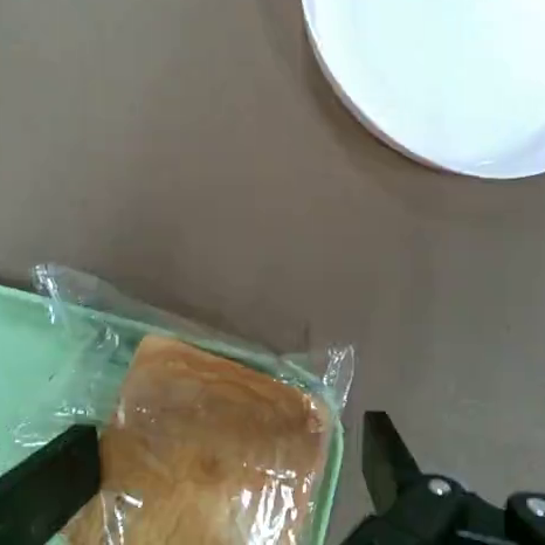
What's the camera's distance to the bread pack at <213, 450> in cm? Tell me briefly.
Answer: 14 centimetres from the camera.
